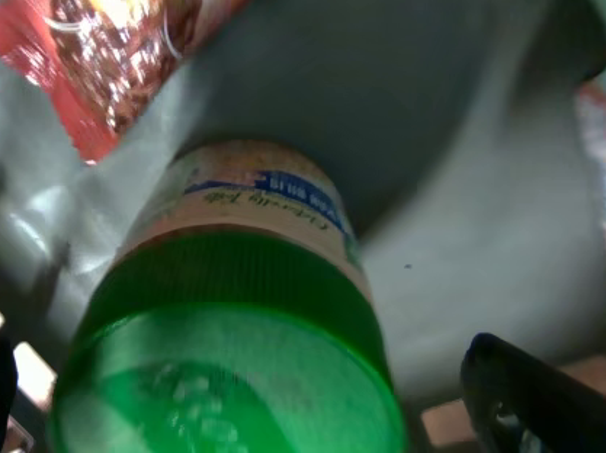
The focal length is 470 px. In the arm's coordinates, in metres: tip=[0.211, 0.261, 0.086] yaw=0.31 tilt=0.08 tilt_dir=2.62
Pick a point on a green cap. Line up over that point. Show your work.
Green cap: at (231, 357)
Where the gripper would land: (230, 359)
Gap right in the image ≈ 0.001 m
Gap up in the image ≈ 0.013 m
Image right, in the arm's axes = (cos(yaw), sin(yaw)) = (cos(0.31), sin(0.31)) = (0.952, 0.305)
Image up, in the arm's axes = (-sin(yaw), cos(yaw)) = (-0.305, 0.952)
Move = gap right × image right + gap up × image up = 0.001 × (0.952, 0.305) + 0.013 × (-0.305, 0.952) = (-0.003, 0.013) m
Target = tip + move = (0.211, 0.261) + (-0.003, 0.013) = (0.208, 0.274) m
Distance to move = √((-0.003)² + 0.013²) = 0.013 m
Lined up already (within 0.02 m)? 0.013 < 0.02, so yes
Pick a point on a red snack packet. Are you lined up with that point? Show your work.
Red snack packet: at (122, 18)
Where the gripper would land: (230, 359)
Gap right in the image ≈ -0.032 m
Gap up in the image ≈ 0.062 m
Image right, in the arm's axes = (cos(yaw), sin(yaw)) = (cos(0.31), sin(0.31)) = (0.952, 0.305)
Image up, in the arm's axes = (-sin(yaw), cos(yaw)) = (-0.305, 0.952)
Move = gap right × image right + gap up × image up = -0.032 × (0.952, 0.305) + 0.062 × (-0.305, 0.952) = (-0.049, 0.049) m
Target = tip + move = (0.211, 0.261) + (-0.049, 0.049) = (0.162, 0.310) m
Distance to move = √((-0.049)² + 0.049²) = 0.069 m
Lined up (within 0.02 m)? 0.069 ≥ 0.02, so no
